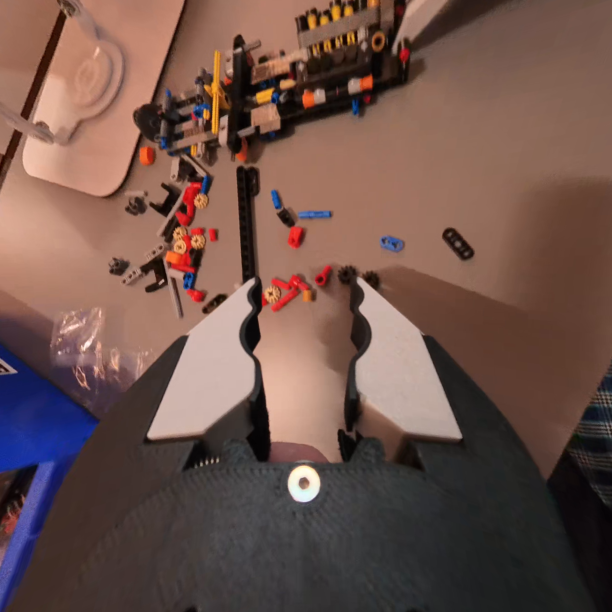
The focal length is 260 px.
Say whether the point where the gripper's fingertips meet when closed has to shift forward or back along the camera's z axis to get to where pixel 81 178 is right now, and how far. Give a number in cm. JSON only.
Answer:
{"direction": "forward", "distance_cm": 11.4}

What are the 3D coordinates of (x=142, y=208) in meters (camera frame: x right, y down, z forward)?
(-0.152, -0.090, 0.238)

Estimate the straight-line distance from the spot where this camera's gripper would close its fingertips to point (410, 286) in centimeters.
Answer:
7.1

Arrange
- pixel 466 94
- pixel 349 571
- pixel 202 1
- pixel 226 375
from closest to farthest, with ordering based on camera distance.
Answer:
pixel 349 571 → pixel 226 375 → pixel 466 94 → pixel 202 1

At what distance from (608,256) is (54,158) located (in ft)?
1.57

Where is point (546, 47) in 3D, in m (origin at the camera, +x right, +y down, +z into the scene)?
(0.148, -0.159, 0.158)

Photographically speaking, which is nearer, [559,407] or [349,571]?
[349,571]

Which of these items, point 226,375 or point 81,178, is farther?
point 81,178

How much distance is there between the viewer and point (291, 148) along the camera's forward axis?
0.666 feet

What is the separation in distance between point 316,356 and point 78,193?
0.30 m

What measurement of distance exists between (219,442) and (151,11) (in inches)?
15.76

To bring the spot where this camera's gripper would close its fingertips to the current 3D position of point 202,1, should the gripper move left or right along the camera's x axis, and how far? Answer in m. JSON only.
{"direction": "left", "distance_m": 0.098}

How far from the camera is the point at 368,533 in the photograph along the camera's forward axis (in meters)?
0.04

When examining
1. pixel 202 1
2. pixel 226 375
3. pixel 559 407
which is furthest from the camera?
pixel 202 1

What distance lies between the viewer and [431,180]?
0.561 feet

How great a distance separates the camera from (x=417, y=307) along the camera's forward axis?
6.60 inches

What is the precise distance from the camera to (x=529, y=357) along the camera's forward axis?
0.15 meters

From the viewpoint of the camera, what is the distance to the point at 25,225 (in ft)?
0.95

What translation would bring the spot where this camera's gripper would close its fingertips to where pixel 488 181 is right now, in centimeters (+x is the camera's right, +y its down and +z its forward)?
(11.5, -6.3, 1.0)

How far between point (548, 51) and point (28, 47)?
1.775 feet

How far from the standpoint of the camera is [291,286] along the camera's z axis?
0.19m

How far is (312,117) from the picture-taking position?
200mm

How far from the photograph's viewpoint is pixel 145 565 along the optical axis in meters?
0.04

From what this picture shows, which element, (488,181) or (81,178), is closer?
(488,181)

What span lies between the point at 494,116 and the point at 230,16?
24.3 centimetres

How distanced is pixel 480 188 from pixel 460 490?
17.6cm

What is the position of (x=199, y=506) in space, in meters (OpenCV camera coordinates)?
(-0.019, 0.036, 0.046)
